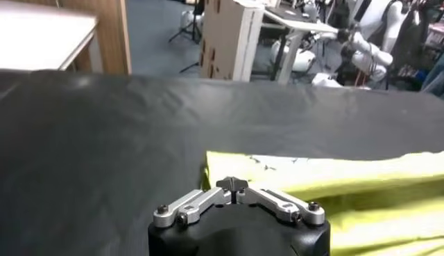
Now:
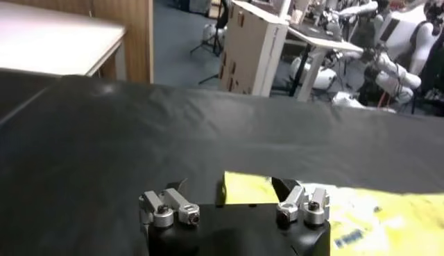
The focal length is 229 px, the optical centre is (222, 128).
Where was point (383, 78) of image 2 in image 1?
[359, 58]
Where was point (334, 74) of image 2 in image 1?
[313, 55]
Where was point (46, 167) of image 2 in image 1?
[24, 163]
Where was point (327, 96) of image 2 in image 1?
[307, 78]
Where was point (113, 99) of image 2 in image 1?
[89, 91]
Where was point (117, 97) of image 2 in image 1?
[93, 89]
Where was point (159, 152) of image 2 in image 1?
[140, 140]
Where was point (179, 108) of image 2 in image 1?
[157, 96]
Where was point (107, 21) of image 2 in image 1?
[76, 12]
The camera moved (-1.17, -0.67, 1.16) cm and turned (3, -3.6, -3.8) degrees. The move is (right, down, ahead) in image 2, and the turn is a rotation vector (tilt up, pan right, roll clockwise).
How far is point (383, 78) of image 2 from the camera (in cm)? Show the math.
In image 1: (359, 58)
Lens distortion: small
With the camera's turn undone = (359, 58) rotated by (-3, 3.6, 3.8) degrees = (381, 78)
Shift in x = 381 - 383 = -2 px, too small to triangulate
Depth: about 183.5 cm
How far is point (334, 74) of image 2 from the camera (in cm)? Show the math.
In image 1: (313, 55)
Lens distortion: small
With the camera's turn undone = (313, 55) rotated by (-3, 3.6, 3.8) degrees = (333, 73)
Shift in x = 333 - 334 = -1 px, too small to triangulate
Depth: about 282.1 cm
